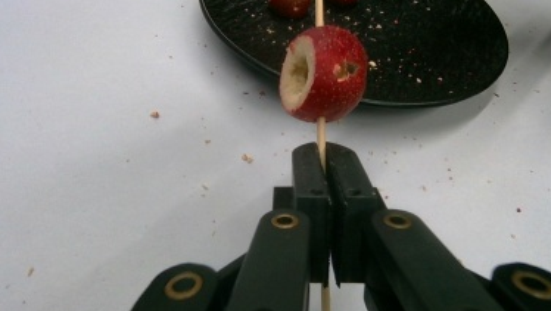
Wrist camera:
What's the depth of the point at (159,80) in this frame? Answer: 183 mm
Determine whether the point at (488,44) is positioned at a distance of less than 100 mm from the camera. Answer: no
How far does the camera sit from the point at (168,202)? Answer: 140 mm
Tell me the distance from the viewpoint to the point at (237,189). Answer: 146 mm
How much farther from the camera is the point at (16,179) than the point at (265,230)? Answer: 71 mm
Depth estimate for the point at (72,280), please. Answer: 118 mm
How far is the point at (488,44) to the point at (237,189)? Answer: 189 mm
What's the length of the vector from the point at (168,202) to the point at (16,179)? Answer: 66 mm
